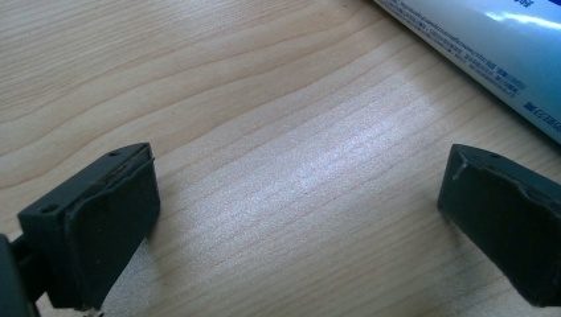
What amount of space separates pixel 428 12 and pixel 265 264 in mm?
112

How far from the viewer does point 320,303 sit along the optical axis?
8.8cm

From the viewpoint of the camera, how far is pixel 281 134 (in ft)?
0.356

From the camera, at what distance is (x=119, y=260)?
0.069 meters

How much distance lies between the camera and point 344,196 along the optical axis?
0.329 ft

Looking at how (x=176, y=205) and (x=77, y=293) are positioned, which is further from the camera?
(x=176, y=205)

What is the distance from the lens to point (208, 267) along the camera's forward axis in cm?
9.0

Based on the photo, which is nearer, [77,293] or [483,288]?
[77,293]

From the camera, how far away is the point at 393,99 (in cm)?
11.5

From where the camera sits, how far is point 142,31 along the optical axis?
4.96 inches

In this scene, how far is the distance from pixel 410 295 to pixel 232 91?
95 millimetres

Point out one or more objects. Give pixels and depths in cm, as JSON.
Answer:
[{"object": "toothpaste tube", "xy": [488, 53], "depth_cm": 10.1}]

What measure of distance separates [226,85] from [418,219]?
88mm

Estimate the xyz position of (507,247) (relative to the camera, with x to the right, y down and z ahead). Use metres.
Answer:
(0.049, 0.019, 0.062)

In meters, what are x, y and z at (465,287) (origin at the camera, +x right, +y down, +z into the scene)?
(0.058, 0.041, 0.090)

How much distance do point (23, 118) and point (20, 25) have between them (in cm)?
4.9

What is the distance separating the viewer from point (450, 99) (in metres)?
0.116

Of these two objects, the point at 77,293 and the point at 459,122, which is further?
the point at 459,122
